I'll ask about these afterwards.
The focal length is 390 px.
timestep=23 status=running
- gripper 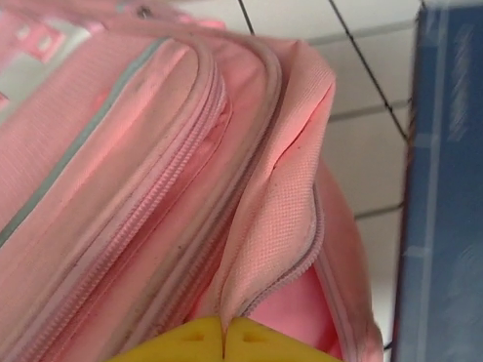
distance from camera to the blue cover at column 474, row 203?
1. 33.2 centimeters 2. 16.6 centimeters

2

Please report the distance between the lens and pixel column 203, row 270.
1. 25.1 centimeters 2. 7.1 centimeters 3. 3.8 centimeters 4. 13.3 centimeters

4

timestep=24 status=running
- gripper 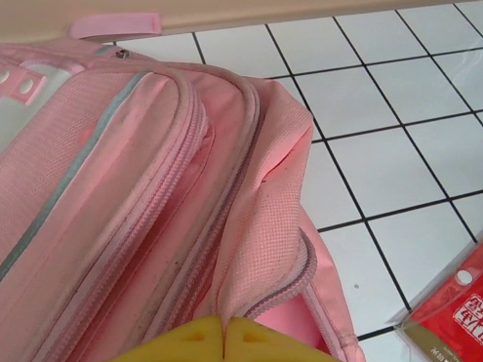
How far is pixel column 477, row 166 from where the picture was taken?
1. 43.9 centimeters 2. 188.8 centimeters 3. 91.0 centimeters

1

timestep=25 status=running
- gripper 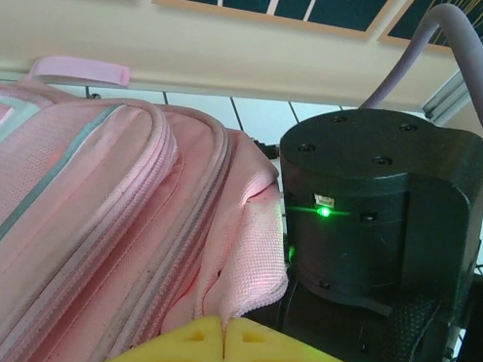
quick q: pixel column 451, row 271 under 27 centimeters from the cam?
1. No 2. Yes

2

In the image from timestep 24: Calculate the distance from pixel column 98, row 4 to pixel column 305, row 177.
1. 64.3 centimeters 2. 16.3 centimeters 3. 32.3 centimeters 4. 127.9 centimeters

3

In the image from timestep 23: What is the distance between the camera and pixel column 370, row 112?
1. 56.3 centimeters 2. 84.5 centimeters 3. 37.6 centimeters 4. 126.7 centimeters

3

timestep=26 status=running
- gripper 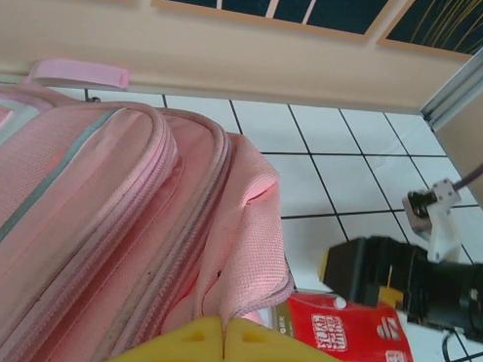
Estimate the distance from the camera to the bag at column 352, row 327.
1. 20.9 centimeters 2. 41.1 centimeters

2

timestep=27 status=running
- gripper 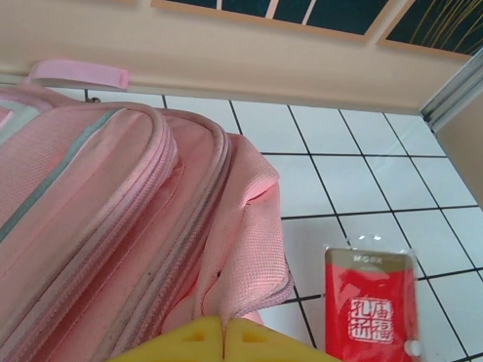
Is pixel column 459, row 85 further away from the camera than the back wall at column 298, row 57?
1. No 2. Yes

2

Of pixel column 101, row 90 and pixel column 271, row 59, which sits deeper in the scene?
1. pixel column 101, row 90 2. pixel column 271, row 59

2

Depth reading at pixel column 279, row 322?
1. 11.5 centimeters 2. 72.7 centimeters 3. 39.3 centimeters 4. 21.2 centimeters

3

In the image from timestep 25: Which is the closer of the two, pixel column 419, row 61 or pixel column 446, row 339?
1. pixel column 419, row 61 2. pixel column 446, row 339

2

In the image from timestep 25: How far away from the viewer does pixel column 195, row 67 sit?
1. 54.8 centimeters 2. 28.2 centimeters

1

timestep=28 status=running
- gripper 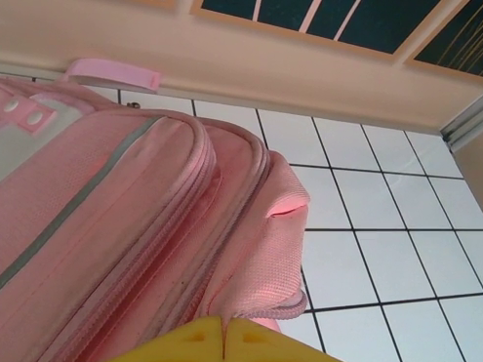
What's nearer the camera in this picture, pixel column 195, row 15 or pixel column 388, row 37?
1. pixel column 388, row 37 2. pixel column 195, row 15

2

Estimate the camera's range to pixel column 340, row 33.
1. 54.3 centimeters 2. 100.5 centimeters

1

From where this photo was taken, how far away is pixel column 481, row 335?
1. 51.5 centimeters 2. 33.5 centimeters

1

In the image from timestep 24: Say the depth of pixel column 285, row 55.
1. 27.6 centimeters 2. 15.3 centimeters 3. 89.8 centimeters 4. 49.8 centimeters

4

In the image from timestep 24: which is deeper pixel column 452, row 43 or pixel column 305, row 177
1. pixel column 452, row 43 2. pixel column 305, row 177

1

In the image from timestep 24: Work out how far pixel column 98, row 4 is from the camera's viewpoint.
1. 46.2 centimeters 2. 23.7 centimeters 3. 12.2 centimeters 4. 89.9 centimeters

1

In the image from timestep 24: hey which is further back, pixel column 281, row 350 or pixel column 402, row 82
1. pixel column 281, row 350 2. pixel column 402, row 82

2

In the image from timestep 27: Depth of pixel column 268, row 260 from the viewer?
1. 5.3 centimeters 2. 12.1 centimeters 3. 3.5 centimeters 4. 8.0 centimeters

2

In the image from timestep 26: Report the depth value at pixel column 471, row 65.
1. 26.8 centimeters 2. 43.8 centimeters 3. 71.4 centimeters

3

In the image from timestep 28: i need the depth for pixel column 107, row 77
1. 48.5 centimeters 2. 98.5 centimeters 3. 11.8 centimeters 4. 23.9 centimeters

1

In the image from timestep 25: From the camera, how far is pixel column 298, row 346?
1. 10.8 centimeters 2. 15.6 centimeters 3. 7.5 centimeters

3

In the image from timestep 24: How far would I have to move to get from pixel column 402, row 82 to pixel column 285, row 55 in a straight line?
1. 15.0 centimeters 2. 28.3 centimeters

1

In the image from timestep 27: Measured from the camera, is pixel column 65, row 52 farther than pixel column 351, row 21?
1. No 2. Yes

1

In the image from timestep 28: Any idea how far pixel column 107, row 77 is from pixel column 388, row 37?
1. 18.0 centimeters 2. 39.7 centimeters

2

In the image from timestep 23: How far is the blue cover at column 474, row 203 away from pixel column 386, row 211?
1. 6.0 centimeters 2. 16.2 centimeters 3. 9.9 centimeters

2

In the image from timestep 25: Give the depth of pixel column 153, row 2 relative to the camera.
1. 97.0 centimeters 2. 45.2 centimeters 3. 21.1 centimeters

2

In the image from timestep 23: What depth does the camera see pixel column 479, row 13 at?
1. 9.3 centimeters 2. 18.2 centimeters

2

